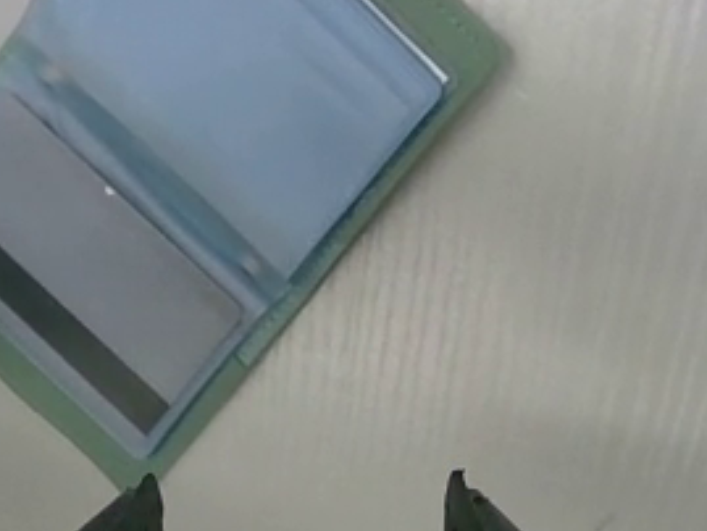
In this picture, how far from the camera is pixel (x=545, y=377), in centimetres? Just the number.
24.4
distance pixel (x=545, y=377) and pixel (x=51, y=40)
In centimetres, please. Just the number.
14.7
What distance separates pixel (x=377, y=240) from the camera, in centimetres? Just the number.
25.2
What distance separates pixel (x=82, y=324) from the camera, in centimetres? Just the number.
27.5
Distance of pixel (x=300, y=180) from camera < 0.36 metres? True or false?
true
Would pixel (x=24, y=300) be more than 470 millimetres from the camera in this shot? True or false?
false
